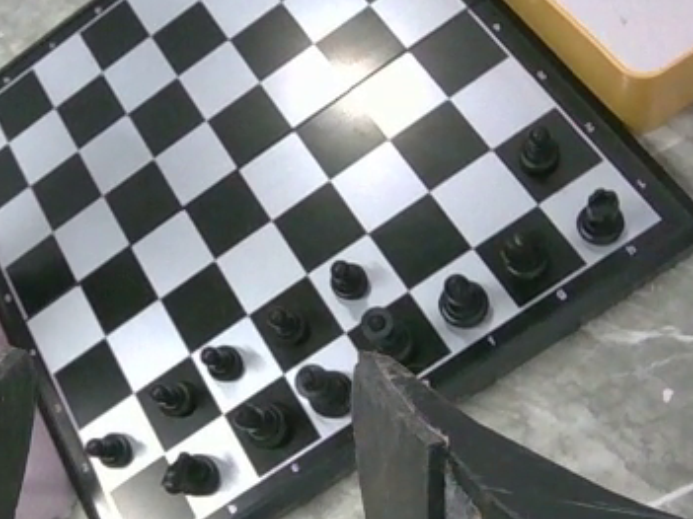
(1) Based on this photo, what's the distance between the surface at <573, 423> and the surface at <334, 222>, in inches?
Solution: My estimate is 5.0 in.
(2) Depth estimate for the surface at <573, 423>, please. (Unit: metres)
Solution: Around 0.353 m.
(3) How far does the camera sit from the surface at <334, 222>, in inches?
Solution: I'd estimate 15.0 in.
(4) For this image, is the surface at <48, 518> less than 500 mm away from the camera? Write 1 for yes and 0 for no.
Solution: 1
